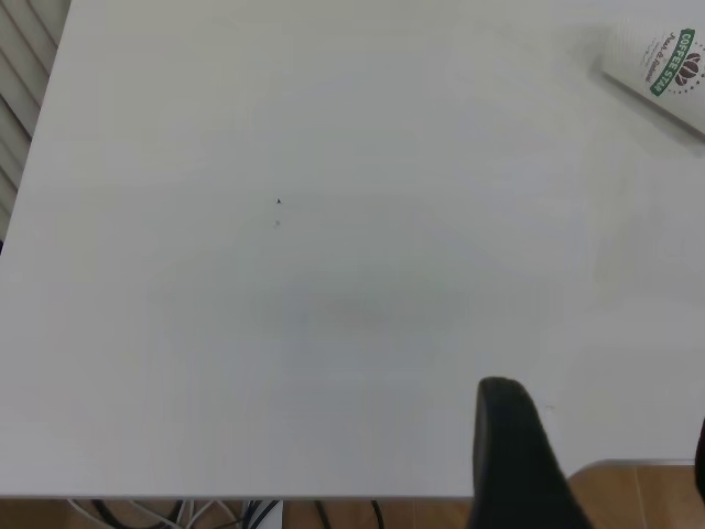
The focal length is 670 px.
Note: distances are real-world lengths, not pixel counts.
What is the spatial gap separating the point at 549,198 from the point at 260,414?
0.289 meters

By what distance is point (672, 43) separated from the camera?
1.731 ft

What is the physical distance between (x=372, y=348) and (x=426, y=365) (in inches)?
1.64

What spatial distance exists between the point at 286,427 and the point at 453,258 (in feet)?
0.601

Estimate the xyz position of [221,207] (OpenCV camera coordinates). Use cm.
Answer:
(-11.4, -5.4, 55.9)

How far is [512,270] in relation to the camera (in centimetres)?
52.9

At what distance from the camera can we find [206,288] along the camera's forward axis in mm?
526

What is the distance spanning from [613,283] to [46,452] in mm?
431

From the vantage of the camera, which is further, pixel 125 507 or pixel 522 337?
pixel 125 507

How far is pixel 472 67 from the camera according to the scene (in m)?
0.622

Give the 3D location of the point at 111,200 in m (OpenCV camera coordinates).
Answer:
(-0.206, -0.060, 0.564)

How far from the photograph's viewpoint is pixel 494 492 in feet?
0.288

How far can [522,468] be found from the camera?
3.67 inches

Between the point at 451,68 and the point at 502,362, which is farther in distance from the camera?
the point at 451,68

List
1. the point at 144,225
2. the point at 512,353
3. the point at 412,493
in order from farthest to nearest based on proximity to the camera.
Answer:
1. the point at 144,225
2. the point at 512,353
3. the point at 412,493

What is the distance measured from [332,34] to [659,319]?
15.16 inches

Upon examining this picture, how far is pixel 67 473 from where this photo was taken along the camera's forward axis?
18.34 inches

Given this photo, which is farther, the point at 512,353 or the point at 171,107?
the point at 171,107

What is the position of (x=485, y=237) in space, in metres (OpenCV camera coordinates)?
(0.101, -0.028, 0.542)

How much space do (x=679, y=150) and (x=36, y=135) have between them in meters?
0.553

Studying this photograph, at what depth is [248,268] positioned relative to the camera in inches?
21.01

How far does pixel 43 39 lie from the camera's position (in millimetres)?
753

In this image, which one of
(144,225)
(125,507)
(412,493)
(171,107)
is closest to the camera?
(412,493)
